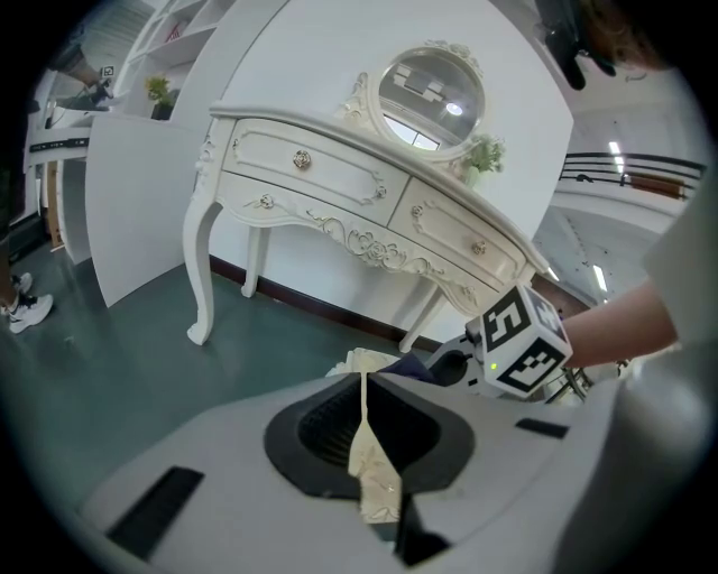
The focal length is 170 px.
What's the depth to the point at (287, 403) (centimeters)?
It's about 6.3 cm away.
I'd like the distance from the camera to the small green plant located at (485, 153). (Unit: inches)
Looks like 18.5 in.
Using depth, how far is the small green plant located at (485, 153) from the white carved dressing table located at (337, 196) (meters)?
Around 0.667 m.
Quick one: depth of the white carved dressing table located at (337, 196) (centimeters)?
31.1 cm from the camera.
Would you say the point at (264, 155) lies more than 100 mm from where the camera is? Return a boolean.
True
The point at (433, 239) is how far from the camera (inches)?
The point at (433, 239) sits about 13.8 in away.
